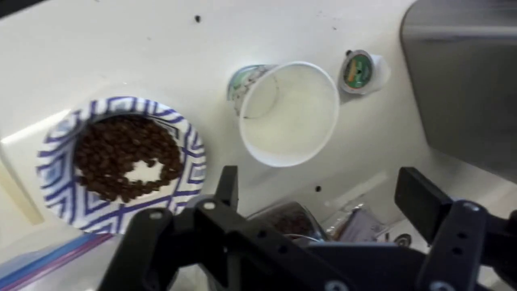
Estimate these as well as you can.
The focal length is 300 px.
> How wide is the small white container, so I know how far to open the claw (cm)? Roughly is fine.
5cm
> camera to the small white container distance pls
(in cm) Roughly is fine.
34cm
